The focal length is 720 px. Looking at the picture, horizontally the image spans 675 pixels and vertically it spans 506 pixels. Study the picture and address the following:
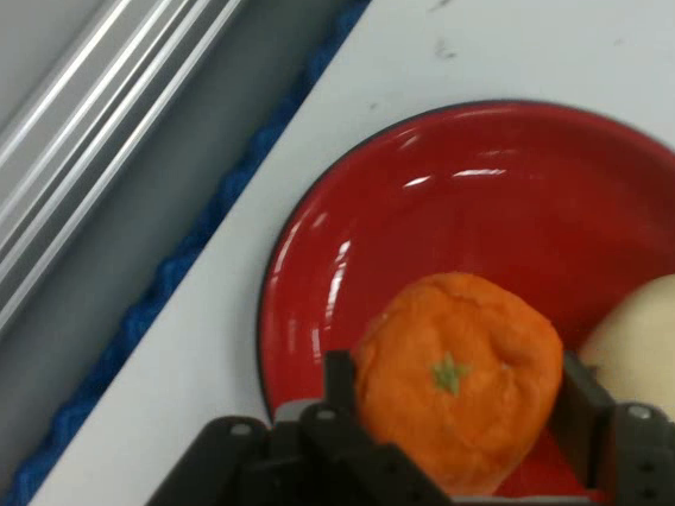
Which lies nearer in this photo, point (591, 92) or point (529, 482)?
point (529, 482)

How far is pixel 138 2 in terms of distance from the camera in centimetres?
37.6

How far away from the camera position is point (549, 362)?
6.38 inches

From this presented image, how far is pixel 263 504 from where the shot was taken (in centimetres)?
12.7

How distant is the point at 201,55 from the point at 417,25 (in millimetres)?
131

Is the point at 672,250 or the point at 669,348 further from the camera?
the point at 672,250

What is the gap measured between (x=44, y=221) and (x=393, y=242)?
7.10 inches

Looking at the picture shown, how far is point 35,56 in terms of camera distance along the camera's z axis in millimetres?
359

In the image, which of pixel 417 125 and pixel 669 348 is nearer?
pixel 669 348

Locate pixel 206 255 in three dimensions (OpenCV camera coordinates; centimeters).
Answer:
(-7.3, 0.2, 40.1)

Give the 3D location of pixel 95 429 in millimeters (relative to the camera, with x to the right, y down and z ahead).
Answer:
(-126, 92, 376)

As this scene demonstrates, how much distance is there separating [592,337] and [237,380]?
0.176 meters

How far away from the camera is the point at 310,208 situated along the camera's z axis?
370mm

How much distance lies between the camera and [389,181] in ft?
1.267

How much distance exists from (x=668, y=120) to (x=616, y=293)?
107 millimetres

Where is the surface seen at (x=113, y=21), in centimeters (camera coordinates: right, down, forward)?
(-11.5, -11.9, 37.0)

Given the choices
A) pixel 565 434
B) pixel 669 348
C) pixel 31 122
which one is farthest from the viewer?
pixel 31 122

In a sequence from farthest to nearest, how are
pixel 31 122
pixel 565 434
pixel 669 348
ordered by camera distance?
pixel 31 122 > pixel 669 348 > pixel 565 434

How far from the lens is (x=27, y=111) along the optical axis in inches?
14.14

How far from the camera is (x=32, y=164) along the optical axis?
0.359 meters

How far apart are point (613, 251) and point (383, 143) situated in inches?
5.14

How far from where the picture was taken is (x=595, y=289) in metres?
0.367

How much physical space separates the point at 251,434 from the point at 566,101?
0.337 m
